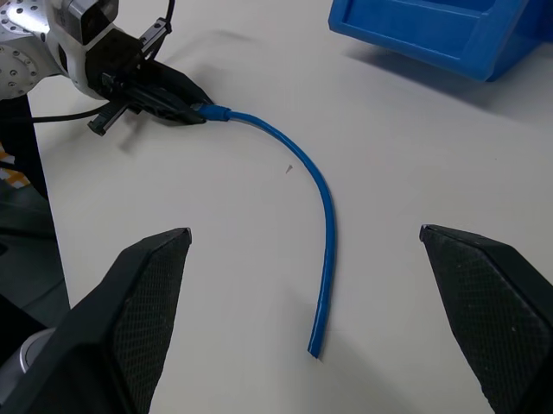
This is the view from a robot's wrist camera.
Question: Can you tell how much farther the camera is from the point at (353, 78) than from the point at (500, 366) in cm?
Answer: roughly 17.6cm

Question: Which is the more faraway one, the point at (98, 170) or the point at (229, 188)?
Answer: the point at (98, 170)

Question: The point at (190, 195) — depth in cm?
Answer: roughly 23.9cm

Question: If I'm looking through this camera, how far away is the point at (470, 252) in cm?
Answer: roughly 7.8cm

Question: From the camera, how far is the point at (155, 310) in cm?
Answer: roughly 7.3cm

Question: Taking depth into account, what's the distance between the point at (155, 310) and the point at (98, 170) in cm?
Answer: roughly 26.7cm

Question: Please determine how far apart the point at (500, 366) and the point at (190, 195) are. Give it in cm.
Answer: roughly 20.4cm

